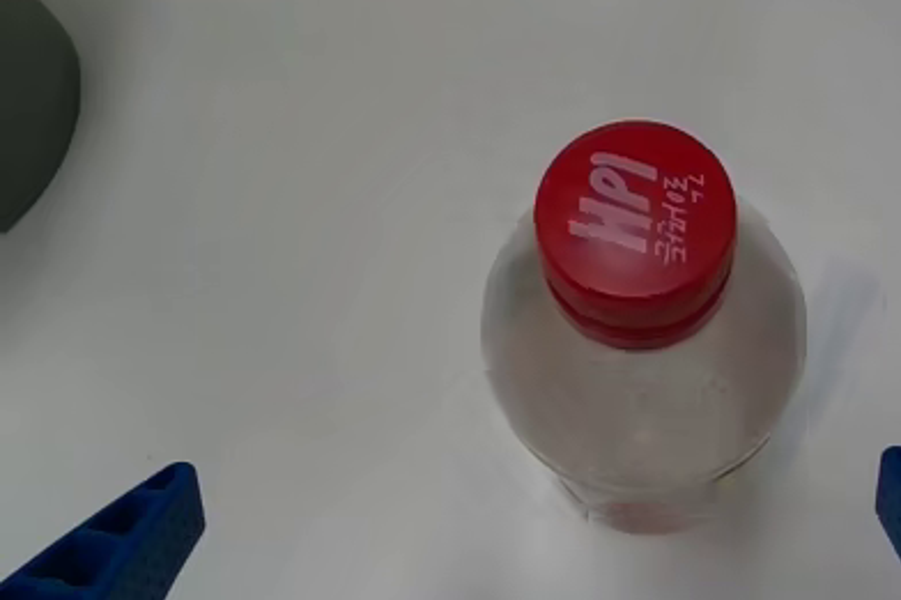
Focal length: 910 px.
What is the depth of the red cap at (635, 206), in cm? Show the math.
Real span ≈ 3.6 cm
Edges: (635, 120), (635, 345)
Span in the image = 345 - 120 = 225 px
Depth = focal length × real span / span in the image = 910 × 3.6 / 225 = 14.6 cm
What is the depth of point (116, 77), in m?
0.41
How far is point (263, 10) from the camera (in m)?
0.42
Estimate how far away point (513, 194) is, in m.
0.37
